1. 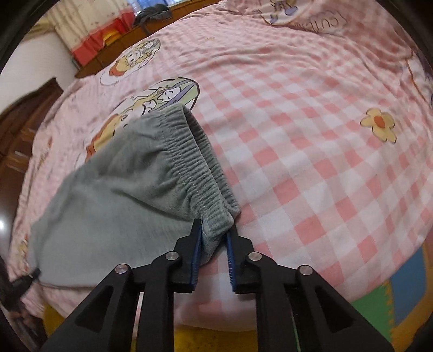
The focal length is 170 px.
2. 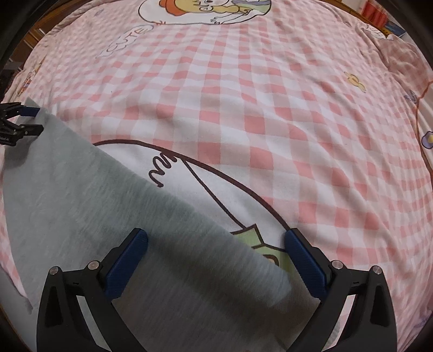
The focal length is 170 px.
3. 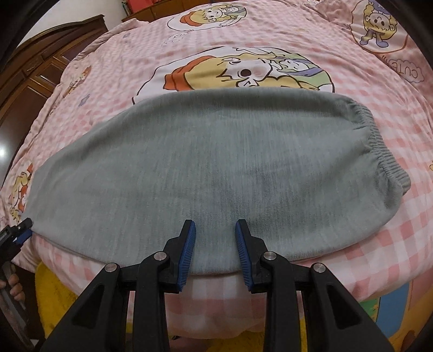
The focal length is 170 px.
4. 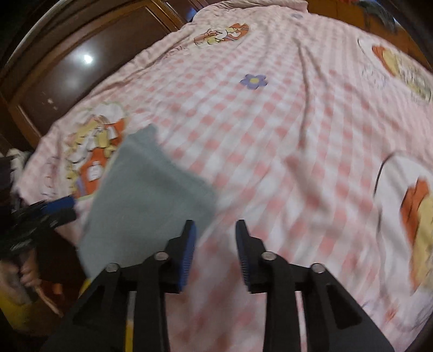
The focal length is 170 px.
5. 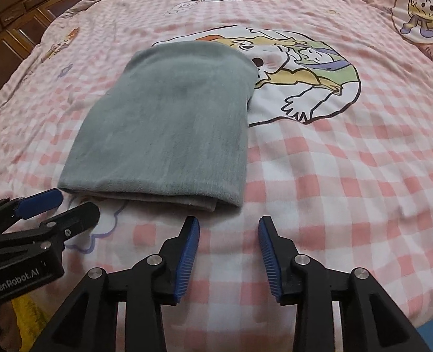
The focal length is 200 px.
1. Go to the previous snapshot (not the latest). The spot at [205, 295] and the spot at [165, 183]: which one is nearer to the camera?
the spot at [205, 295]
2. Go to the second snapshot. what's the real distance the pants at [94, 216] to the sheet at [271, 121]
0.163 m
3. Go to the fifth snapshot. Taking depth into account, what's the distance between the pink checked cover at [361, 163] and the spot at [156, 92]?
0.190 m
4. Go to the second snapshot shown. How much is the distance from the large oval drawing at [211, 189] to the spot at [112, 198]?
0.075 m
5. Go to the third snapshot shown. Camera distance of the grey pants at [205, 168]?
0.139 m
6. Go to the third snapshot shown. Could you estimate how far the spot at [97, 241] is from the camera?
0.127 m
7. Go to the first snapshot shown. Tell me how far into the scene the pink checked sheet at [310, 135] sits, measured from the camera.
0.130 m
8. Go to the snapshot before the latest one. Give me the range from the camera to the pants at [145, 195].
0.190 m
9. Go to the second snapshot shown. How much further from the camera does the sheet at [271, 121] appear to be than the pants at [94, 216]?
0.030 m
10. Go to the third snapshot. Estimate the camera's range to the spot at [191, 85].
0.225 m
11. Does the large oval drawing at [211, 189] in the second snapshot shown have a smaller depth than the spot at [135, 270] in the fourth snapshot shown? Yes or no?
no
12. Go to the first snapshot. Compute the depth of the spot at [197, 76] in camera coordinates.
0.267 m
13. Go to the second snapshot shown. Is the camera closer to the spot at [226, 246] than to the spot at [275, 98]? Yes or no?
yes
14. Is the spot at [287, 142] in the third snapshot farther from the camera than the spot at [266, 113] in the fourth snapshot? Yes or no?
no
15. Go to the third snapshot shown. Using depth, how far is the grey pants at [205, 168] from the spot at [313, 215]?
0.094 m
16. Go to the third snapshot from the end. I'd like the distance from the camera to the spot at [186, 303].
0.102 m
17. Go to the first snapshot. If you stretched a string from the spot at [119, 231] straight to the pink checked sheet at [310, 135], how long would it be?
0.206 m
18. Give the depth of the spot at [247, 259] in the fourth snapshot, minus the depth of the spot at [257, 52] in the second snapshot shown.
-0.106 m
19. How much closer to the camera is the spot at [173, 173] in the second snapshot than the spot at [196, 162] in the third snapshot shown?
0.028 m
